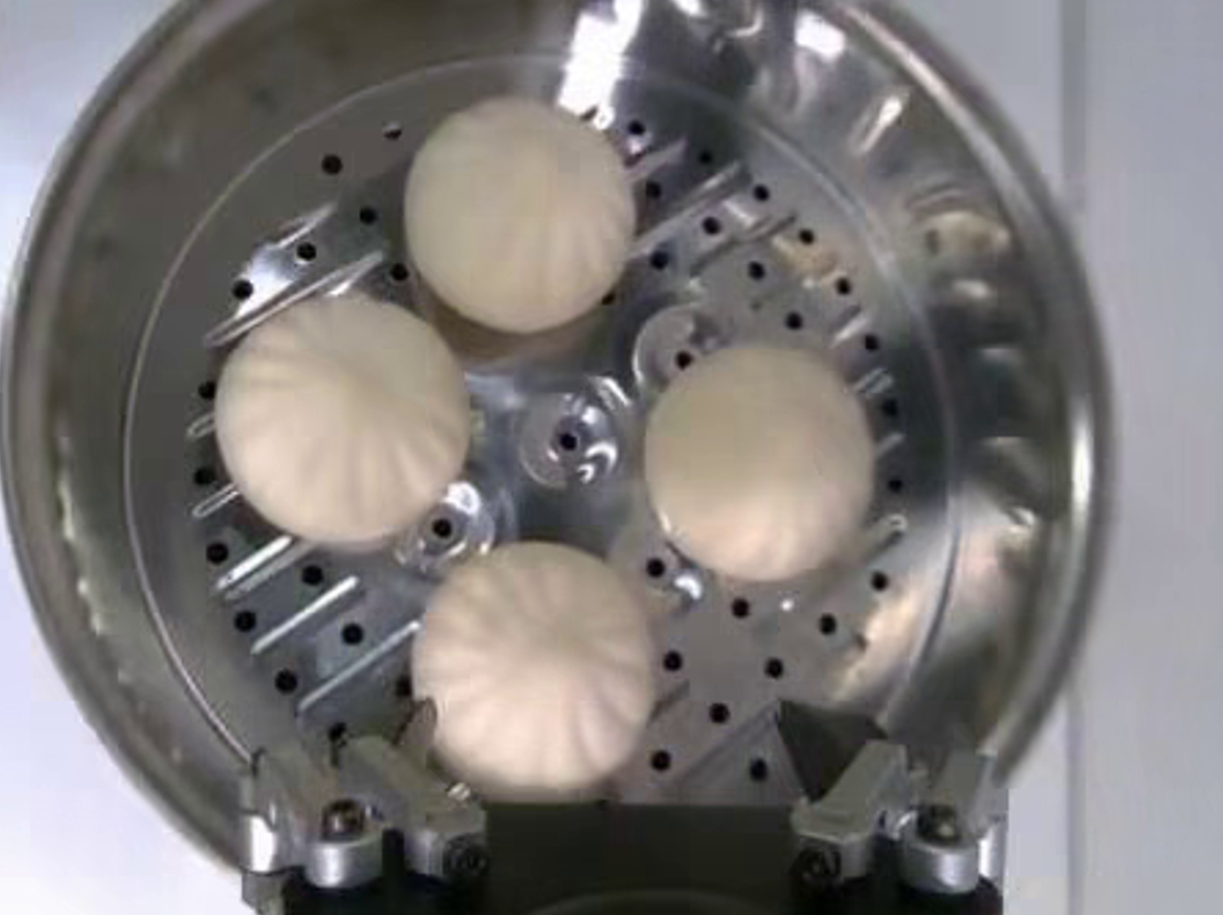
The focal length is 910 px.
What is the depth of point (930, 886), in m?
0.150
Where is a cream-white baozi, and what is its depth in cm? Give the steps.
Pixel: (518, 188)
Opposite edges: (519, 100), (519, 331)
Apparent span = 331 − 100 = 231 px
True span ≈ 6.8 cm
Depth = focal length × true span ÷ apparent span = 910 × 6.8 ÷ 231 = 26.8 cm
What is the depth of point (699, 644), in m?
0.295
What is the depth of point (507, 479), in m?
0.297
